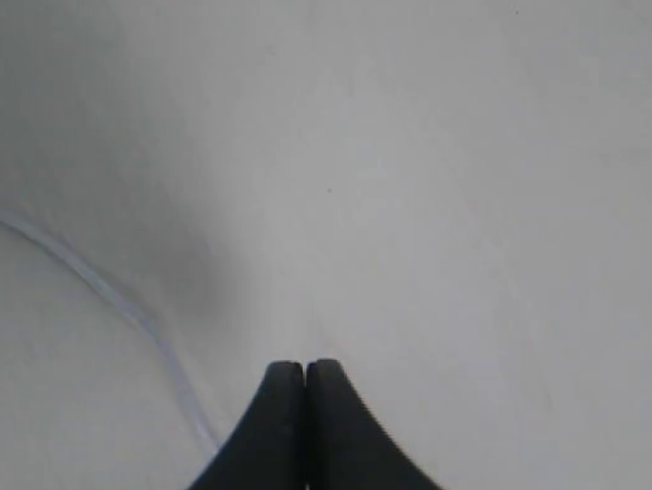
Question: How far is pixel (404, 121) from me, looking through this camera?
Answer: Looks like 18.4 cm.

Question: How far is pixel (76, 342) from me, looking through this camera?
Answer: Looks like 13.5 cm.

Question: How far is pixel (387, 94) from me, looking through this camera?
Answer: Looks like 18.4 cm.

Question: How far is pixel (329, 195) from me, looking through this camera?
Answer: Looks like 16.8 cm.

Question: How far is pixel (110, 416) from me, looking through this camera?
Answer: Looks like 13.4 cm.

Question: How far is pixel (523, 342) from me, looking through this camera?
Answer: Looks like 18.2 cm.

